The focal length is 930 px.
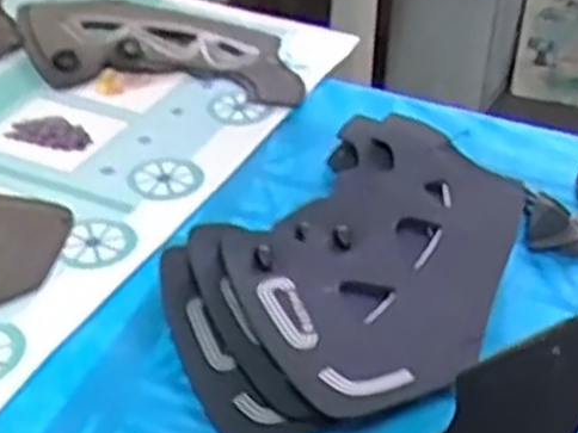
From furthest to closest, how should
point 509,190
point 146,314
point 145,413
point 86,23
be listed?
point 86,23 → point 509,190 → point 146,314 → point 145,413

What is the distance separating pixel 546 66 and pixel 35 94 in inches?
82.19

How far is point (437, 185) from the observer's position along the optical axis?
1.528ft

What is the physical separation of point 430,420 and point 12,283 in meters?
0.200

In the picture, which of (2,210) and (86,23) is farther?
(86,23)

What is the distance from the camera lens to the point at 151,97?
0.581 metres

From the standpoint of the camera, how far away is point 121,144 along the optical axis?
0.536 meters

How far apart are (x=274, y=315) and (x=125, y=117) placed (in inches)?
8.75

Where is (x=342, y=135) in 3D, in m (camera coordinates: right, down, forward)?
(0.030, -0.045, 0.522)

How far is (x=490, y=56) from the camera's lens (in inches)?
85.26

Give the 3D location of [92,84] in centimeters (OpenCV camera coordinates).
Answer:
(-12.3, -8.3, 59.3)

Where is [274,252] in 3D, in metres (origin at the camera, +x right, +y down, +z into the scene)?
(-0.007, 0.016, 0.419)

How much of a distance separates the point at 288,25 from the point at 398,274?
0.301 m

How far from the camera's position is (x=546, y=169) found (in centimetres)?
51.5

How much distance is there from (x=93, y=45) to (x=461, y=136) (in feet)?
0.830

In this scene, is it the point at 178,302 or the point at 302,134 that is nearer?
the point at 178,302

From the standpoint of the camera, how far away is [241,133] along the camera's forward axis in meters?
0.543

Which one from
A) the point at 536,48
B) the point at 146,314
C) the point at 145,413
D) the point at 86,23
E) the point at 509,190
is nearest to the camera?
the point at 145,413

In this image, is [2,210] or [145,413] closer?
[145,413]

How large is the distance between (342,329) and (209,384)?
0.058m

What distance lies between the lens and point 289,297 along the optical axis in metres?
0.395

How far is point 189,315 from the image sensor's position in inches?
15.89

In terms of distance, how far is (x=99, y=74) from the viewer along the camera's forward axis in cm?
59.9
